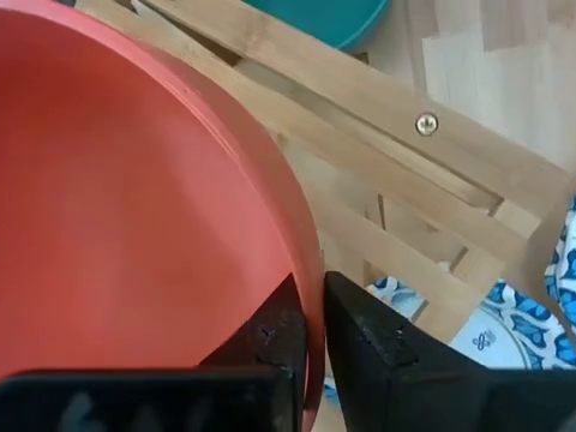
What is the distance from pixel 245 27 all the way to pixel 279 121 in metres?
0.057

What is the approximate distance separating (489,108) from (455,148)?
0.182m

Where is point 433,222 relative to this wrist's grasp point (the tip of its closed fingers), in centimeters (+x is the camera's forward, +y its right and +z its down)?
(5.4, 5.3, -1.7)

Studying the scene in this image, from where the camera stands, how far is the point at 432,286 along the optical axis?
16.5 cm

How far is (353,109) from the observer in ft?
0.581

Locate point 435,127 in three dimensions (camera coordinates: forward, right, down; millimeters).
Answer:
(164, 62, -37)

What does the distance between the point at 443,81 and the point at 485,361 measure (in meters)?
0.235

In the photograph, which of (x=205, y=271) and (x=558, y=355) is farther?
(x=558, y=355)

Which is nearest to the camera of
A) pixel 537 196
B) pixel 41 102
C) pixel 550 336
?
pixel 41 102

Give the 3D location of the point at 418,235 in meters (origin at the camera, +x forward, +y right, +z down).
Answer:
(0.179, 0.060, 0.009)

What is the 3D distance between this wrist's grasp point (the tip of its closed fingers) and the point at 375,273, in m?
0.081

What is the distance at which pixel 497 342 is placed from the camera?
0.320 m

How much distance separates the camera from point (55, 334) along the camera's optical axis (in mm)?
144

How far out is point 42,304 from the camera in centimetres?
14.5

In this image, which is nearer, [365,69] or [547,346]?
[365,69]

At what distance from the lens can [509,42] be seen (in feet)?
0.996

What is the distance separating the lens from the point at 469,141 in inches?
6.27

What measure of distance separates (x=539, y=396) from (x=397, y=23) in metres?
0.349

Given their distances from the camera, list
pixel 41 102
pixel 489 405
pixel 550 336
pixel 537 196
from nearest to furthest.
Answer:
pixel 489 405 < pixel 41 102 < pixel 537 196 < pixel 550 336

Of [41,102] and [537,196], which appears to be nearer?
[41,102]

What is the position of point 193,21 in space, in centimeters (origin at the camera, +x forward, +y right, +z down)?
(20.6, -5.0, -10.4)

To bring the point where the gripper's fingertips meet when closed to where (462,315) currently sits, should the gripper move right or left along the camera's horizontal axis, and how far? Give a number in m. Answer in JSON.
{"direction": "right", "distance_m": 0.065}

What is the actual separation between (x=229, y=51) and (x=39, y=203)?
119 millimetres

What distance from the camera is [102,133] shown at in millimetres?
128

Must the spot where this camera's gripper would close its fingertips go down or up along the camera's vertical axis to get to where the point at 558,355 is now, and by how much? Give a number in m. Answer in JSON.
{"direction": "down", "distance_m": 0.078}

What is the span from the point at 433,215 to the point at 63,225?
0.147 meters

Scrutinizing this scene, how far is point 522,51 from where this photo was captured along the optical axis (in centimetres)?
30.1
